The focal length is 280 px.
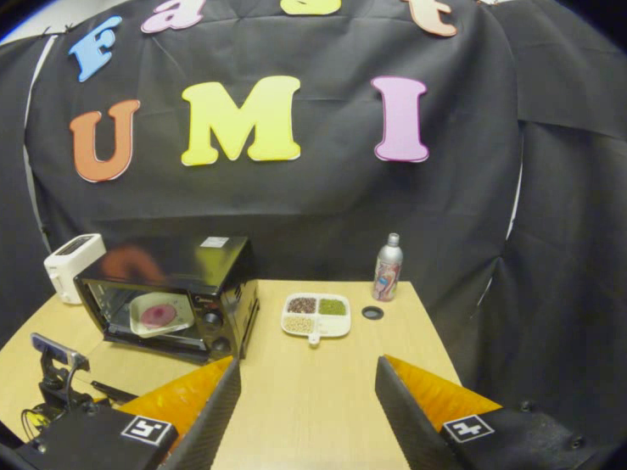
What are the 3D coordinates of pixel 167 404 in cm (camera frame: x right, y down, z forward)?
(-6.0, 7.8, 7.9)

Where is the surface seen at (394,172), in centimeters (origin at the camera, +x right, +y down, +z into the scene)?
(24.3, -21.5, 77.0)

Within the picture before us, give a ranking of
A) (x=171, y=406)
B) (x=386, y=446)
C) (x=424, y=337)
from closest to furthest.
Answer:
(x=171, y=406)
(x=386, y=446)
(x=424, y=337)

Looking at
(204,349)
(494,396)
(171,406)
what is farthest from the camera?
(494,396)

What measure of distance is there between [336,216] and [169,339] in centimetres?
59.0

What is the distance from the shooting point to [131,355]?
43.3 cm

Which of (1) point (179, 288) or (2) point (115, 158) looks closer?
(1) point (179, 288)

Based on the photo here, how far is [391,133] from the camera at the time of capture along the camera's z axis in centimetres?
72.7

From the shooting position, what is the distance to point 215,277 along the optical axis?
1.373 feet

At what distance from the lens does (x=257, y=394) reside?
378mm

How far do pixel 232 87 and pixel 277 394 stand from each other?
88.0cm

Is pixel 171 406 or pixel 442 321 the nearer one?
pixel 171 406

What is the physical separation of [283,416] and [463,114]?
100.5 centimetres

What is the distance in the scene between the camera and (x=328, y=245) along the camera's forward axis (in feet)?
2.769

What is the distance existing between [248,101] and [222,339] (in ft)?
2.330

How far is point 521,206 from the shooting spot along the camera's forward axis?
738 millimetres

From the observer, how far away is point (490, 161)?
0.743m

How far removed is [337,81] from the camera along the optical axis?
680 mm

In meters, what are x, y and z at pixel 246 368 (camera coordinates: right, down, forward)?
(-0.124, 0.281, 0.438)

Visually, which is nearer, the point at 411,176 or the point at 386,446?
the point at 386,446

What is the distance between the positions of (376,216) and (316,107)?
1.357ft

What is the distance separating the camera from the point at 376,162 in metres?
0.760

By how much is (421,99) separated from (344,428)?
933 mm
